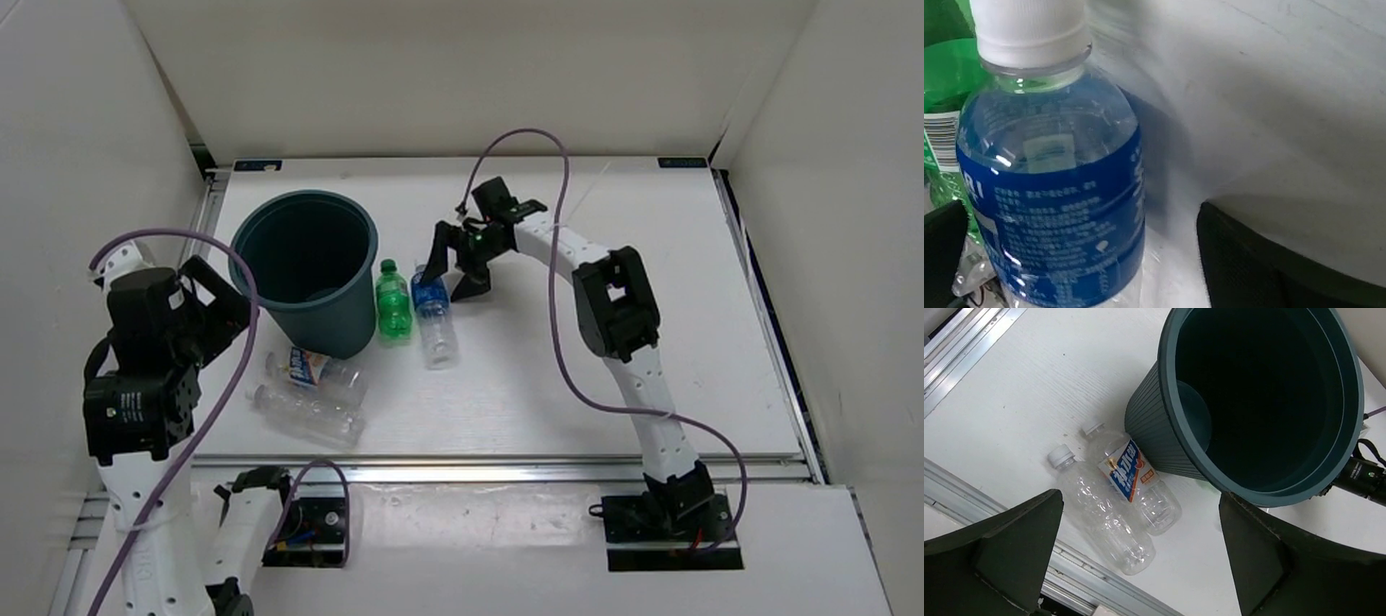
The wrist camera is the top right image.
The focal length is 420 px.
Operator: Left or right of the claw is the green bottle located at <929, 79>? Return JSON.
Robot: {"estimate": "left"}
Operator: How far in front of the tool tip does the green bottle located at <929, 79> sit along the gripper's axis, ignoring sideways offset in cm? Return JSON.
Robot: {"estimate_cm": 3}
